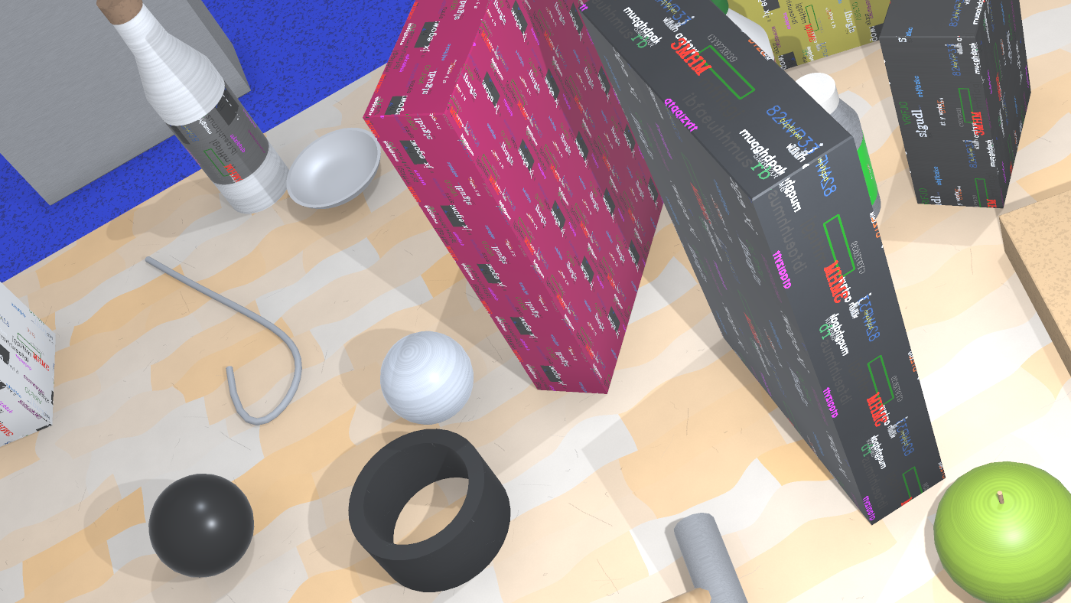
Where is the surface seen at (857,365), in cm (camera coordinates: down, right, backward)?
(3.4, 17.0, -75.4)

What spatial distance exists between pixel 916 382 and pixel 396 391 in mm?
370

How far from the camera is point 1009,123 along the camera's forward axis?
96.5 cm

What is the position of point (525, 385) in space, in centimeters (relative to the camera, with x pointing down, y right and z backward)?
(6.0, -0.7, -102.8)

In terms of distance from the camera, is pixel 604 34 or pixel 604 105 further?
pixel 604 105

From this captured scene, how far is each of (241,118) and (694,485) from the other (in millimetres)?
515

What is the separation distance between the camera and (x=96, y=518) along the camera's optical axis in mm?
1099

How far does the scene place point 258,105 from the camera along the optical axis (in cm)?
235.4

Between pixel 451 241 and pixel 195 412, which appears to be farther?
pixel 195 412

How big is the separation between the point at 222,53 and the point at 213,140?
119.1cm

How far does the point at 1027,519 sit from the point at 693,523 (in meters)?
0.21

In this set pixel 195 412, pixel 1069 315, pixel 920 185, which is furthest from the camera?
pixel 195 412

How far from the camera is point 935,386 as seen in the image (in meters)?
0.91

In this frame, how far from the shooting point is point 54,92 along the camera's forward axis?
2.25 metres

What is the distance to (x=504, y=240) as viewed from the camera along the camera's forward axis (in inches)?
34.33

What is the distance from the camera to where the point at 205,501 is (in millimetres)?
981

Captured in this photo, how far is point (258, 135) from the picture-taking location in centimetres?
121.6
